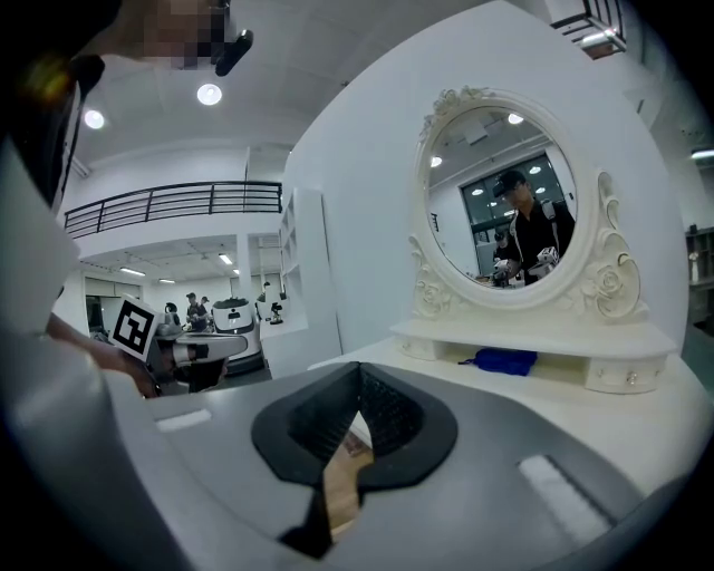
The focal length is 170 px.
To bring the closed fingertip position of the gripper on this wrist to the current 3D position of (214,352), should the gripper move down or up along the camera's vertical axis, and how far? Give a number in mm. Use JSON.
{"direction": "down", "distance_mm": 44}

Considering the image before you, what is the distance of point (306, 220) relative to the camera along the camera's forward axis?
1.29m

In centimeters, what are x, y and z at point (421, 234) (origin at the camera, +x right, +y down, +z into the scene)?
(21.8, -16.6, 56.5)

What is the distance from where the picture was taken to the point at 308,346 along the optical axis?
121.2cm

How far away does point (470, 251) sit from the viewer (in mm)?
463

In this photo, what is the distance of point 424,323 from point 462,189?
0.47 meters

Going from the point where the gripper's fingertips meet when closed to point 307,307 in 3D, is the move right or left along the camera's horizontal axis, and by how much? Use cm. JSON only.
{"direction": "left", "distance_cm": 39.7}

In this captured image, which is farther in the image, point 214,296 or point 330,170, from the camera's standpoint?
point 214,296

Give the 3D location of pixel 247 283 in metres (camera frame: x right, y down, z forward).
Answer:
(-2.237, 0.052, 2.946)

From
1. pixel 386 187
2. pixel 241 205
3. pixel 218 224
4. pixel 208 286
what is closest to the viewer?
pixel 386 187

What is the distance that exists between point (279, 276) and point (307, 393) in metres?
5.52

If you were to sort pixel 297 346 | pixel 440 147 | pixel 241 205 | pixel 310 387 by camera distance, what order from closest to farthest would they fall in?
1. pixel 310 387
2. pixel 440 147
3. pixel 297 346
4. pixel 241 205

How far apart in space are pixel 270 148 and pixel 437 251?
18.055 feet

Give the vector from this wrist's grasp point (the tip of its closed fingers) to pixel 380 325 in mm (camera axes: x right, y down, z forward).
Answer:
(119, 182, 766)

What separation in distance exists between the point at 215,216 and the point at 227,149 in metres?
2.30

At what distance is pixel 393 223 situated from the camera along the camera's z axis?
712 mm

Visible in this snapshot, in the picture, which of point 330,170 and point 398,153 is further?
point 330,170

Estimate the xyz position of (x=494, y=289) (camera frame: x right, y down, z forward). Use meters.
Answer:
(0.370, 0.023, 0.386)

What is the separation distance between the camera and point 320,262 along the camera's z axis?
4.366 feet

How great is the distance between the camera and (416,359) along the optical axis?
0.49 meters

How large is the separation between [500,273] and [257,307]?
3083 mm

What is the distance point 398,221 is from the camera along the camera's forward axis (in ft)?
2.23

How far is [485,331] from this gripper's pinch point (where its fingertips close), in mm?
432

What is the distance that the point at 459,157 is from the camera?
43.0cm

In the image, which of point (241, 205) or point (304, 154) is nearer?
point (304, 154)

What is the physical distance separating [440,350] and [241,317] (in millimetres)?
2526

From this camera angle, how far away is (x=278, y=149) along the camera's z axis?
372.3 cm
